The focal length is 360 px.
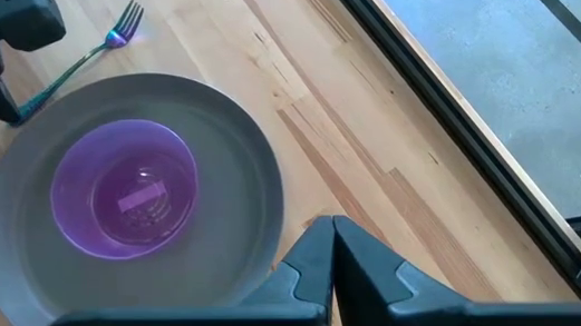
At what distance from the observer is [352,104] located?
1.290 feet

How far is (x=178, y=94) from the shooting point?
38.0 cm

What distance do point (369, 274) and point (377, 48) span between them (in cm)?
38.9

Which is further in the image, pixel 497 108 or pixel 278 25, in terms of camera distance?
pixel 497 108

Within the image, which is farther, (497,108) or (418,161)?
(497,108)

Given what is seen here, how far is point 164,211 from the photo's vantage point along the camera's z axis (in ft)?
1.138

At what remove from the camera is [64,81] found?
380 mm

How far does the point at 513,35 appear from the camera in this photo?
1448 millimetres

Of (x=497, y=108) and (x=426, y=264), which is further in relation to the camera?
(x=497, y=108)

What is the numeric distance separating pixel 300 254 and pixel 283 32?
0.376 meters

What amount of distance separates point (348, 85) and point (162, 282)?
0.900 ft

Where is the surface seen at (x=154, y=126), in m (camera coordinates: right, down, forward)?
(-0.134, -0.036, 0.362)

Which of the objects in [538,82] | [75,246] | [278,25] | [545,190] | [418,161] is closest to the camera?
[75,246]

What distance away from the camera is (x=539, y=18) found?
1479 millimetres

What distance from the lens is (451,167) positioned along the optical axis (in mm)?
378

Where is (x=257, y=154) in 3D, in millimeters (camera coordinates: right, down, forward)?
(-33, -9, 367)

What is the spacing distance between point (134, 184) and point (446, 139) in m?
0.325

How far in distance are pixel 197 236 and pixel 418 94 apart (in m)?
0.277

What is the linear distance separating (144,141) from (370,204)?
23.4 cm

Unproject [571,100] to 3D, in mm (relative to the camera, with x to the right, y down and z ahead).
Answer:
(1097, -244, 1379)

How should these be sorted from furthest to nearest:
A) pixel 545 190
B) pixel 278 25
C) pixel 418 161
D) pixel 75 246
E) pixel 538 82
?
pixel 538 82, pixel 545 190, pixel 278 25, pixel 418 161, pixel 75 246

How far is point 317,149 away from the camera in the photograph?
1.232ft

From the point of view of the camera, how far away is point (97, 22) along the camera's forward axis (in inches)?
15.86
